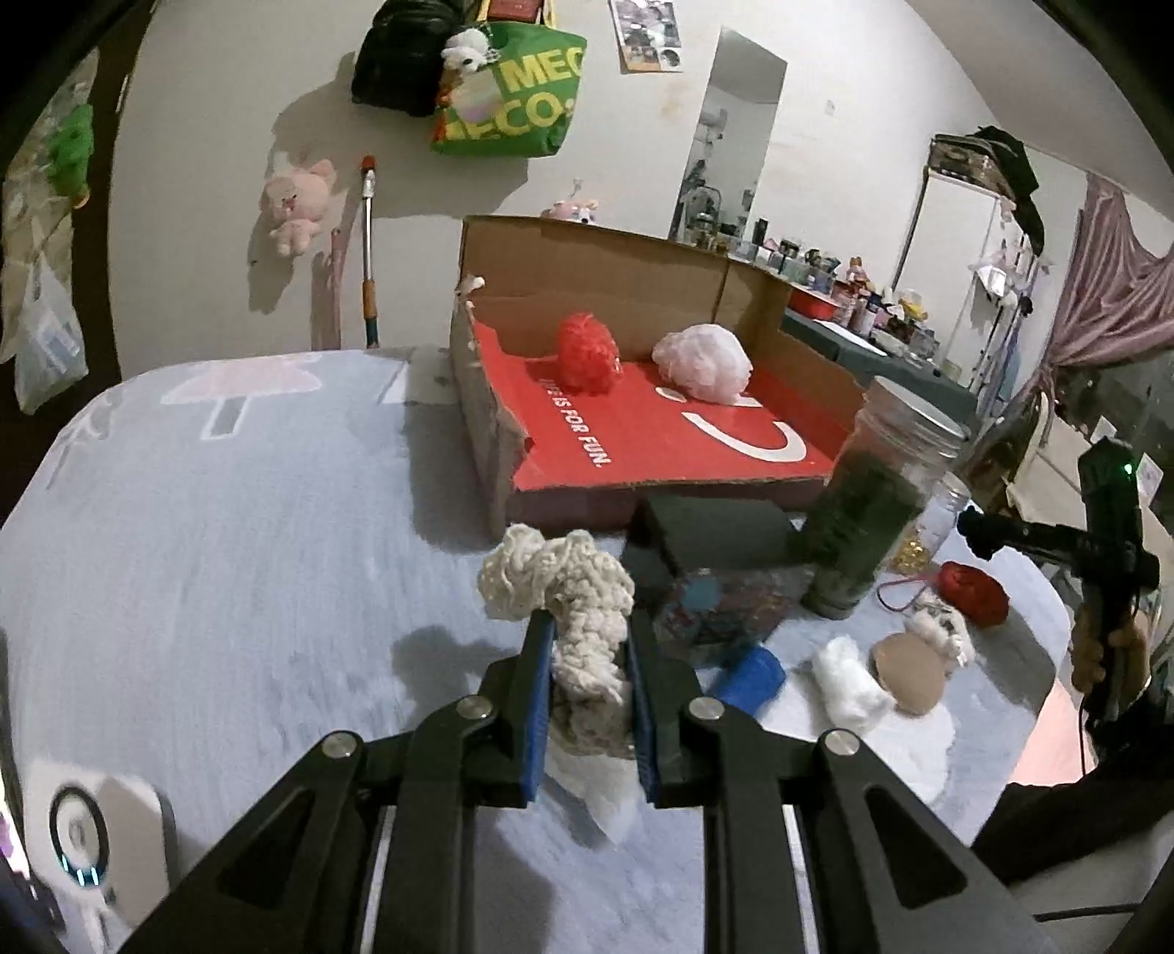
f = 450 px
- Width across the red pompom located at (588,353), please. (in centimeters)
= 5.2
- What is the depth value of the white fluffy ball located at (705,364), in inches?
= 15.5
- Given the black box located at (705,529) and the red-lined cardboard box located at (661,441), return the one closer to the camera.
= black box
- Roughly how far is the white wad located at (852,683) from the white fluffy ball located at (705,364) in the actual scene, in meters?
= 0.310
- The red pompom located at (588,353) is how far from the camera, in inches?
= 13.7
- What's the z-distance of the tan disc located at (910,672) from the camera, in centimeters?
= 18.6
